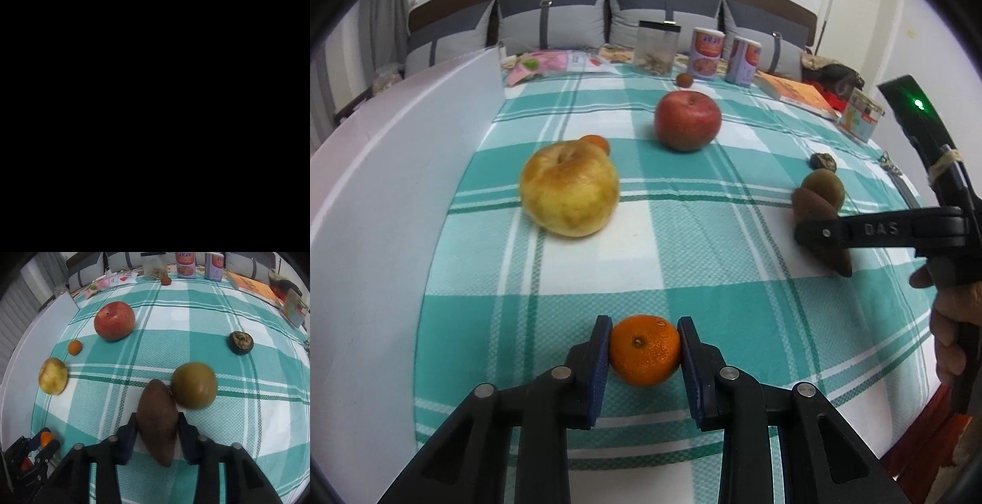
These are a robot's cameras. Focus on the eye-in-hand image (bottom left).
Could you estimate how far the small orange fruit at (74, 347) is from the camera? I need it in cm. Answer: 18.0
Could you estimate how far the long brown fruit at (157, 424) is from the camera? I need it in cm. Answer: 9.5
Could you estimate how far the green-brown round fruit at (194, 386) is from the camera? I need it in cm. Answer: 9.4
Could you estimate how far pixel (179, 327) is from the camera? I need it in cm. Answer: 17.5
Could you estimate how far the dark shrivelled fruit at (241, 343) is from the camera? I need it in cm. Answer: 12.6
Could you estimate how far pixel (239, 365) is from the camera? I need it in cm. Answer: 13.5
